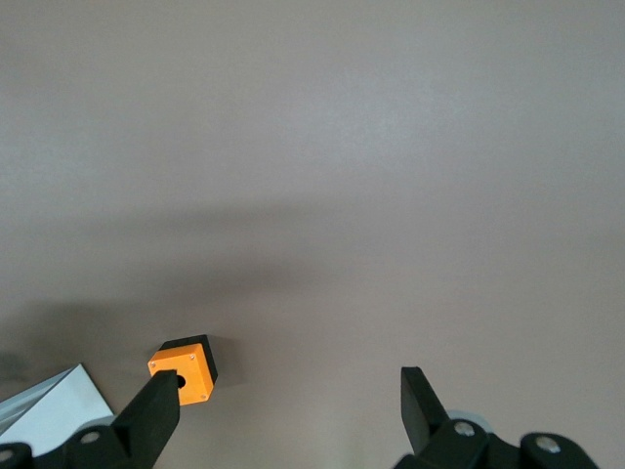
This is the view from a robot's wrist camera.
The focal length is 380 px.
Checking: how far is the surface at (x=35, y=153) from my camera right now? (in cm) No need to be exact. 54
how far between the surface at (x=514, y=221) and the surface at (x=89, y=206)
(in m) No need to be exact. 0.64
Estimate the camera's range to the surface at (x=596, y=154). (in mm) 549
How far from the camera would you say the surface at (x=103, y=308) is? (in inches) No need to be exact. 23
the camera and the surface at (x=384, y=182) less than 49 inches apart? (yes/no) yes
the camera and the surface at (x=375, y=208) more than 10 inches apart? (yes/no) yes
